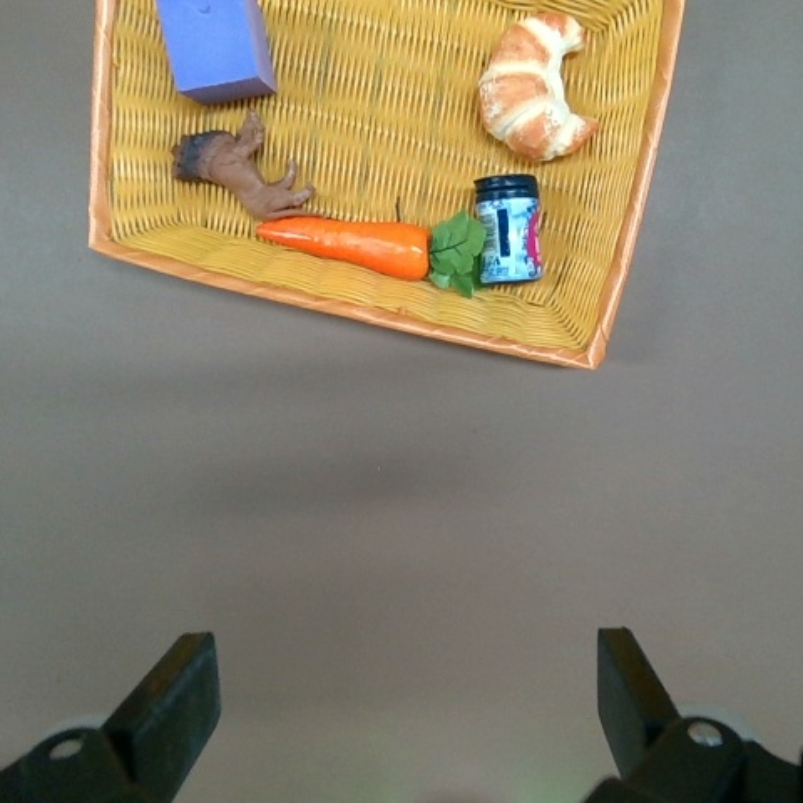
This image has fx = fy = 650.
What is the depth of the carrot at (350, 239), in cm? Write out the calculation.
Actual size ≈ 13.5 cm
Edge pixels: (263, 222), (429, 255)
Apparent size = √((429 - 263)² + (255 - 222)²) = 169 px
Distance = focal length · actual size / apparent size = 650 · 13.5 / 169 = 51.9 cm
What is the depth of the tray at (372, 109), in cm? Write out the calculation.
Actual size ≈ 39.2 cm
Edge pixels: (90, 168), (648, 184)
Apparent size = √((648 - 90)² + (184 - 168)²) = 558 px
Distance = focal length · actual size / apparent size = 650 · 39.2 / 558 = 45.7 cm
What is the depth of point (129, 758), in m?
0.111
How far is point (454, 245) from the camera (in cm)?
48.6
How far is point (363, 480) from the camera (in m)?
0.552
